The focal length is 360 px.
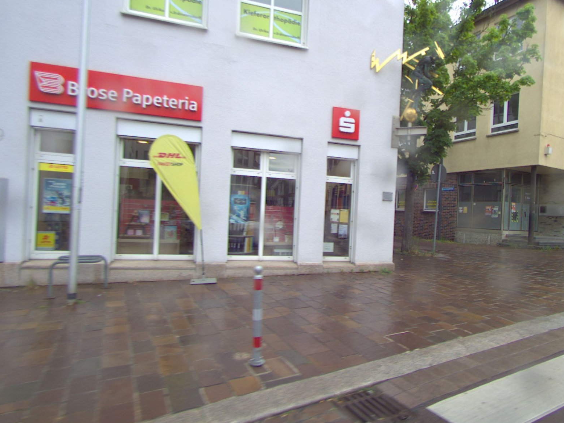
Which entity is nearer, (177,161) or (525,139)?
(177,161)

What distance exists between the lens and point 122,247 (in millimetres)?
7689

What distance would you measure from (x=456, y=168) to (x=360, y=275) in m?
12.3

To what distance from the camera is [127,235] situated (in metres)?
7.57

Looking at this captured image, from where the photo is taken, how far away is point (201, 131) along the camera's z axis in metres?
7.24

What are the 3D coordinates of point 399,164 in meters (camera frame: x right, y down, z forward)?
(3.95, -1.51, 11.73)

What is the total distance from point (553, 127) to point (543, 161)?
5.51 ft

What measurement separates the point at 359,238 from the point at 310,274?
4.65ft

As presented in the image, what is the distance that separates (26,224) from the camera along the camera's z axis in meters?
6.72

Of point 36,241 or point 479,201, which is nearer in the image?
point 36,241

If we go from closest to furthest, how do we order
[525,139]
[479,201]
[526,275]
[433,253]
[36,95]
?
[36,95] → [526,275] → [433,253] → [525,139] → [479,201]

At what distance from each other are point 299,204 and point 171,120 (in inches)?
119

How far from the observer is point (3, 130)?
252 inches

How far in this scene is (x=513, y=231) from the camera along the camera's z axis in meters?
15.4

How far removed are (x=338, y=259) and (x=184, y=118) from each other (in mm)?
4412

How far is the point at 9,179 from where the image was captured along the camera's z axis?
644 cm

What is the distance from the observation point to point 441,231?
18.4 metres

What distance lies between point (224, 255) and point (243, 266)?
1.48 ft

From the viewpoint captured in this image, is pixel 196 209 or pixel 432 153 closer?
pixel 196 209

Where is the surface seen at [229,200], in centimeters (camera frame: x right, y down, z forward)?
(-111, -24, 767)

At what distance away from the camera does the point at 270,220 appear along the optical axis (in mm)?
8369

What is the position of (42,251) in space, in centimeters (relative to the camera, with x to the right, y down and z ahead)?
(-436, 70, 682)

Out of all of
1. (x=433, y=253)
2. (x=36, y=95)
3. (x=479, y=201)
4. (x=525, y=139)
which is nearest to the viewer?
(x=36, y=95)
